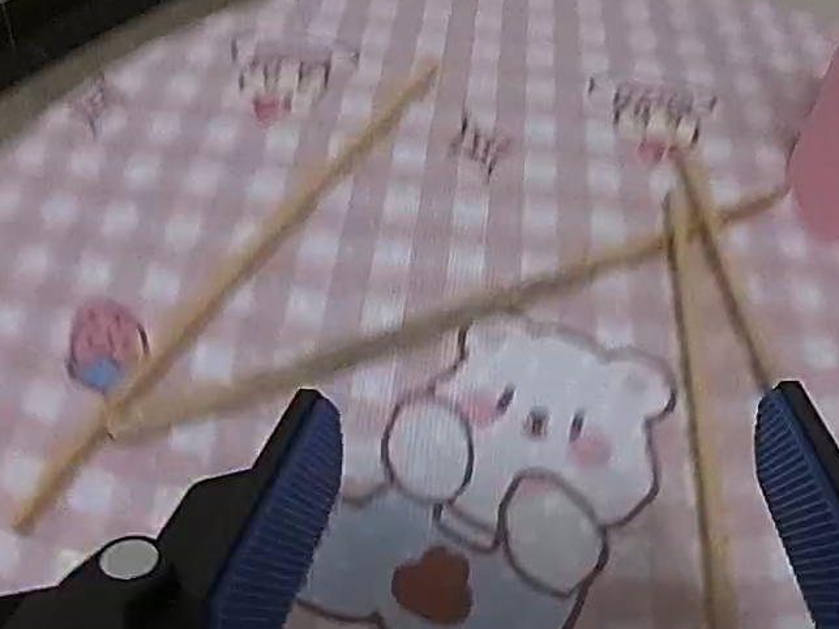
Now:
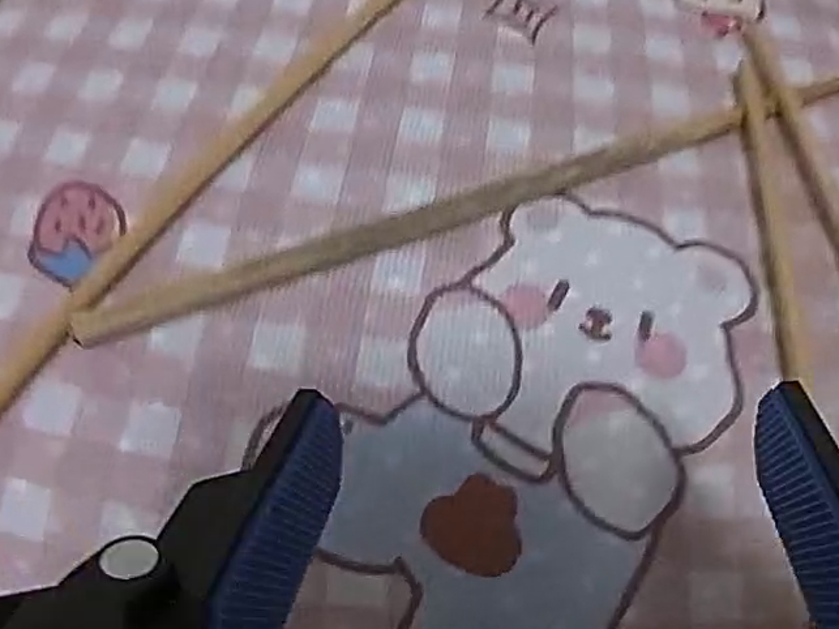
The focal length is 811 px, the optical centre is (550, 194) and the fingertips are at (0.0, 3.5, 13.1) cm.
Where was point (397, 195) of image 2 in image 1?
[372, 316]
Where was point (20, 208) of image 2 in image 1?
[56, 326]
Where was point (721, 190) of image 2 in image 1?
[648, 305]
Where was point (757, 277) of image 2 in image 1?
[677, 379]
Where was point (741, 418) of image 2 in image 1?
[657, 496]
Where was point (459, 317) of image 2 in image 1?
[423, 419]
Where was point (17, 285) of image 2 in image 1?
[59, 391]
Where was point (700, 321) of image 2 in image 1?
[624, 419]
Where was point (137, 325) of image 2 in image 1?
[161, 426]
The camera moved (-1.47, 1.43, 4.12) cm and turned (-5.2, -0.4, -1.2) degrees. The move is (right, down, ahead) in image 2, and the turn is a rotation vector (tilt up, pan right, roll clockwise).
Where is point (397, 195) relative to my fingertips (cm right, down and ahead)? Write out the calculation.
In image 1: (372, 316)
Lens distortion: too large to triangulate
Estimated depth ≈ 20.4 cm
Right of the camera = (x - centre x) * depth / focal length = (397 - 550) * 20.4 / 811 = -3.8 cm
Down from the camera = (y - centre y) * depth / focal length = (195 - 194) * 20.4 / 811 = 0.0 cm
From the fingertips = (right, down, depth) - fingertips = (-3.8, 0.0, 20.4) - (0.0, 3.5, 13.1) = (-3.8, -3.5, 7.3) cm
Is that point where the fingertips would close? no
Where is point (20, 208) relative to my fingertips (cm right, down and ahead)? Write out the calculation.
In image 1: (56, 326)
Lens distortion: significant, but it mostly cancels in the depth
Corrected for the turn = (56, 326) rotated by (5.2, 0.4, 1.2) degrees = (67, 241)
Shift in x = 67 - 20 = 47 px
Pixels from centre = 67 - 550 = -483 px
Depth = (focal length * move right - pixels from centre * move ahead) / shift = (811 * (-1.47) - (-483) * 4.12) / 47 = (-1192.17 - (-1989.96)) / 47 = 797.79 / 47 = 17.0 cm
Right of the camera ≈ -13.2 cm
Down from the camera ≈ 0.3 cm
From the fingertips = (right, down, depth) - fingertips = (-13.2, 0.3, 17.0) - (0.0, 3.5, 13.1) = (-13.2, -3.2, 3.9) cm
Is that point where the fingertips would close? no
